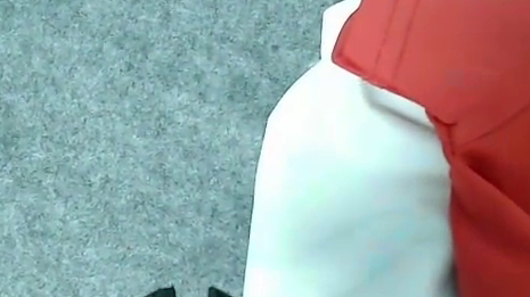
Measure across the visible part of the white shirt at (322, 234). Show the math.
Real size ≈ 6.5 cm
Edges: (248, 242), (449, 221)
Size in pixels = √((449 - 248)² + (242 - 221)²) = 202 px
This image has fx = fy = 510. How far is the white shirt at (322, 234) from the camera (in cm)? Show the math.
Depth = focal length · real size / size in pixels = 510 · 6.5 / 202 = 16.4 cm
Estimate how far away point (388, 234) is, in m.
0.158
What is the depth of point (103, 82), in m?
0.228
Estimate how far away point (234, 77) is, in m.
0.218
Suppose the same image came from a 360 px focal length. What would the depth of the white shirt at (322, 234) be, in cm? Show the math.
Depth = focal length · real size / size in pixels = 360 · 6.5 / 202 = 11.6 cm
